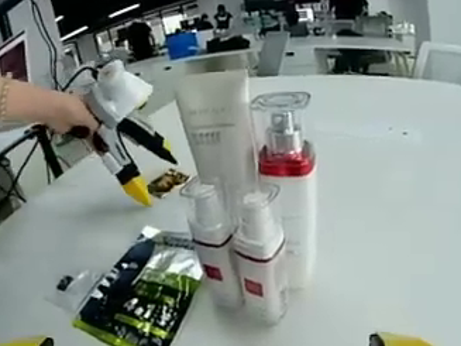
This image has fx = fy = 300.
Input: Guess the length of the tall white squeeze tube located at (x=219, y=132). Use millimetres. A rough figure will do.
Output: 94 mm
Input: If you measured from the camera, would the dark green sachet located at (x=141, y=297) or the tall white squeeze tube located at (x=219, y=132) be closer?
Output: the tall white squeeze tube
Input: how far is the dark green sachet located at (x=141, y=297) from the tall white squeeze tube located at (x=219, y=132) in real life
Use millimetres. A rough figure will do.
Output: 177 mm
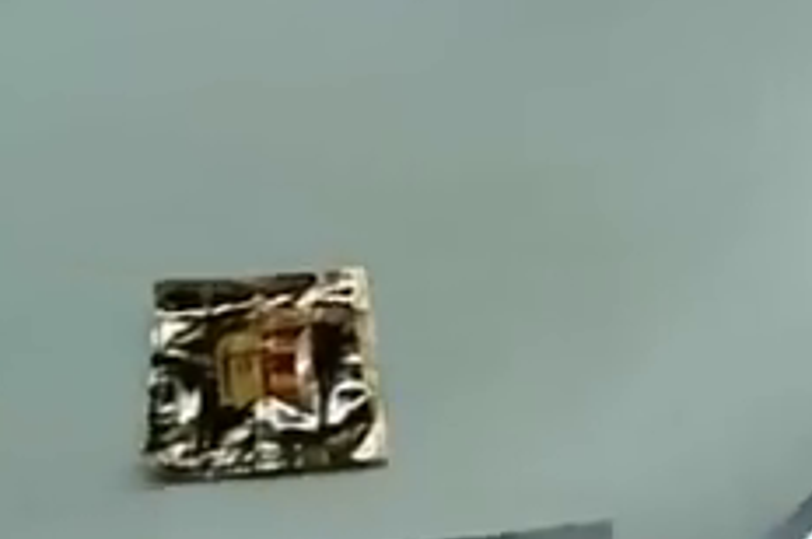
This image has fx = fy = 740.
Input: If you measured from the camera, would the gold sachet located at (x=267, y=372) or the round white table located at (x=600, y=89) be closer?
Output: the gold sachet
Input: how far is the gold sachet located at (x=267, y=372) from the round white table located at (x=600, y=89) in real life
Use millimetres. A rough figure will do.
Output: 179 mm
